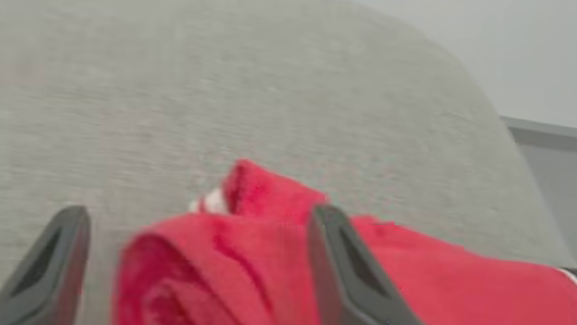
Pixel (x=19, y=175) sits 19.0 cm from the camera.
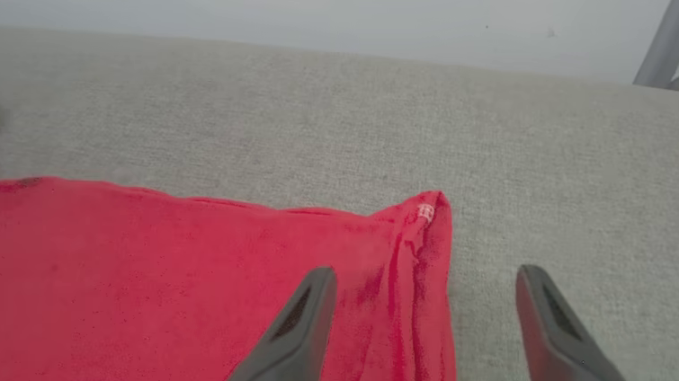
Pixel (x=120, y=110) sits 30.0 cm from the camera.
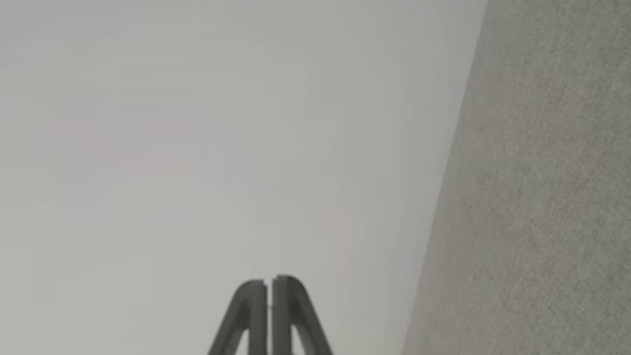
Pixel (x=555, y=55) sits 27.5 cm from the camera.
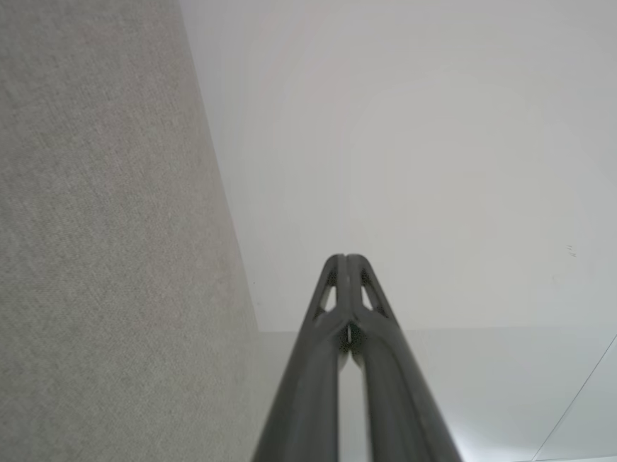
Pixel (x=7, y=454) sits 16.5 cm from the camera.
